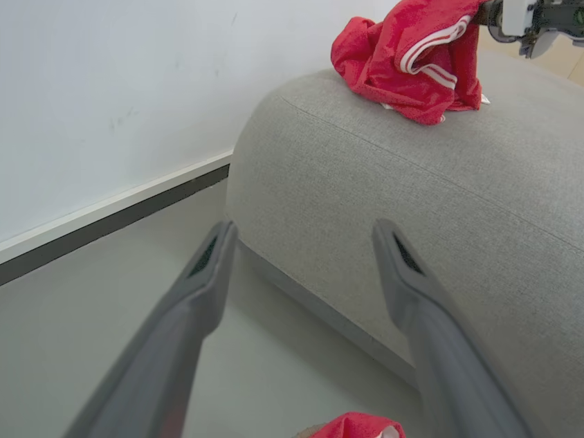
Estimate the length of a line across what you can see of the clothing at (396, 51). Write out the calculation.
True size ≈ 16.8 cm
Edges: (332, 45), (476, 59)
Size in pixels = √((476 - 332)² + (59 - 45)²) = 145 px
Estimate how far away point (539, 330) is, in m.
0.305
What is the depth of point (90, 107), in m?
0.455
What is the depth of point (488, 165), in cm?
34.4
